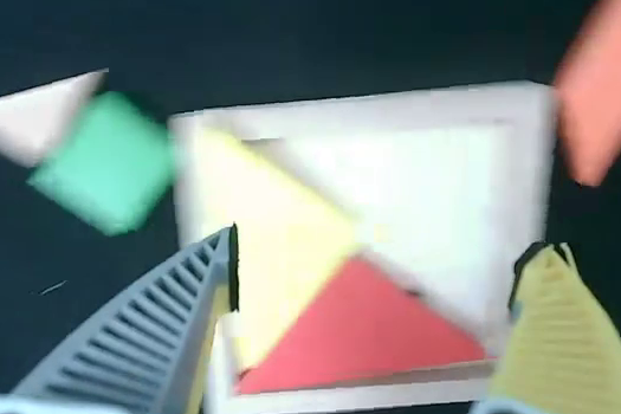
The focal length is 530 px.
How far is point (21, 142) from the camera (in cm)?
19.7
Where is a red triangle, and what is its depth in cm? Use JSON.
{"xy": [363, 328], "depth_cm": 21.6}
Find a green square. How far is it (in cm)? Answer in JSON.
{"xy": [109, 161], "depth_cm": 19.6}
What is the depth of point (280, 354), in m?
0.219
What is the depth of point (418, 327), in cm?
21.6
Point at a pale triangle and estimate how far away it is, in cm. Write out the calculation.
Pixel: (19, 114)
Opposite edges: (22, 91), (41, 161)
Apparent size = √((41 - 22)² + (161 - 91)²) = 73 px
Actual size ≈ 2.6 cm
Distance from the camera = focal length × actual size / apparent size = 530 × 2.6 / 73 = 18.9 cm
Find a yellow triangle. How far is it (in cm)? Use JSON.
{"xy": [269, 237], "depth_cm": 20.6}
